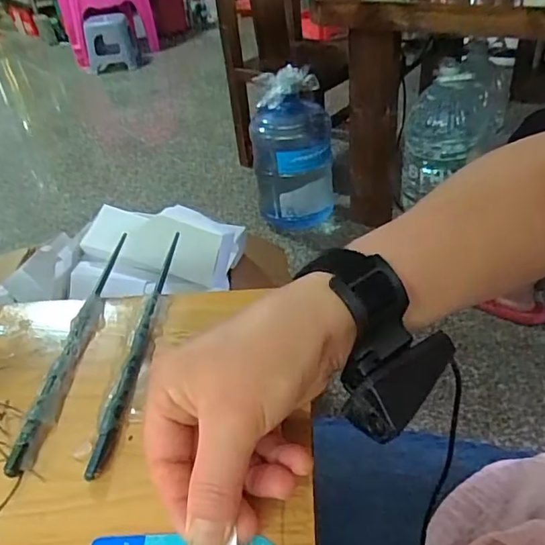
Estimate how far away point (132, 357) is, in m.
0.362
